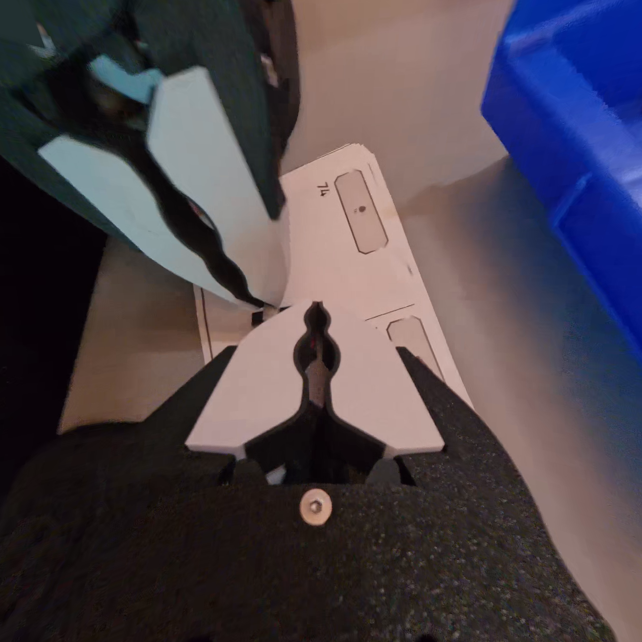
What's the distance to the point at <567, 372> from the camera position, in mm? The depth is 113 millimeters.
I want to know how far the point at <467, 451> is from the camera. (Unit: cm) Maybe 6.3 centimeters.
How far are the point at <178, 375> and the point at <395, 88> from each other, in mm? They're about 225 millimeters apart.
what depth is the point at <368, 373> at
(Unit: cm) It's about 8.4 centimeters away.
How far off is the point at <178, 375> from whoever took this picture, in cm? 16.2 centimeters or so.
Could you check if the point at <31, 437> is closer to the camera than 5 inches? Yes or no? No
